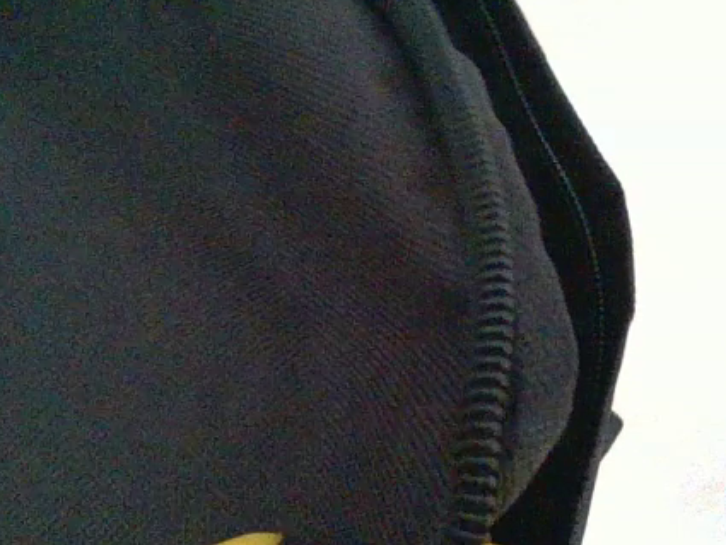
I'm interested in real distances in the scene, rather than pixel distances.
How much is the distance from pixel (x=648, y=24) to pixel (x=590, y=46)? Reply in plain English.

A string stretched from pixel (x=648, y=24) to pixel (x=590, y=46) would measure 2.0 cm.

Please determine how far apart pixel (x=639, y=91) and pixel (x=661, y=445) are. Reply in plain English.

distance from pixel (x=639, y=91) to pixel (x=661, y=445) is roughly 11.6 cm

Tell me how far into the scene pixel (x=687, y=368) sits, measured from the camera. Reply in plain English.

From the viewpoint of this photo, pixel (x=687, y=368) is 21.4 cm away.

